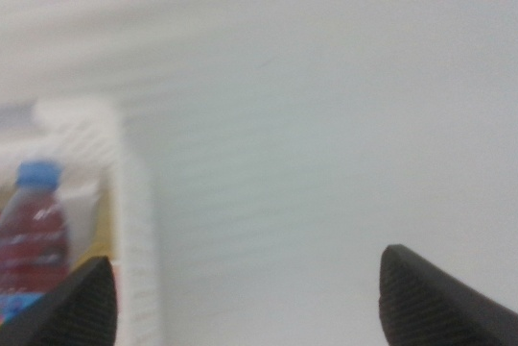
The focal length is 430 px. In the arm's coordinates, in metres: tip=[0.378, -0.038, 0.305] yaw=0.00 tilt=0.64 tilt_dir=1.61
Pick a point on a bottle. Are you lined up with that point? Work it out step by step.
Bottle: pixel (25, 262)
Where the gripper would land if it went straight down: (255, 291)
Offset right in the image: about -0.168 m
Offset up in the image: about 0.025 m
Image right, in the arm's axes = (cos(yaw), sin(yaw)) = (cos(0.00), sin(0.00)) = (1.000, 0.000)
Image up, in the arm's axes = (-sin(yaw), cos(yaw)) = (0.000, 1.000)
Move = offset right * image right + offset up * image up = -0.168 * (1.000, 0.000) + 0.025 * (0.000, 1.000) = (-0.168, 0.025) m
Target = tip + move = (0.378, -0.038) + (-0.168, 0.025) = (0.210, -0.013) m
Distance to move = sqrt((-0.168)^2 + 0.025^2) = 0.170 m
Lined up (within 0.02 m)? 0.170 >= 0.02, so no
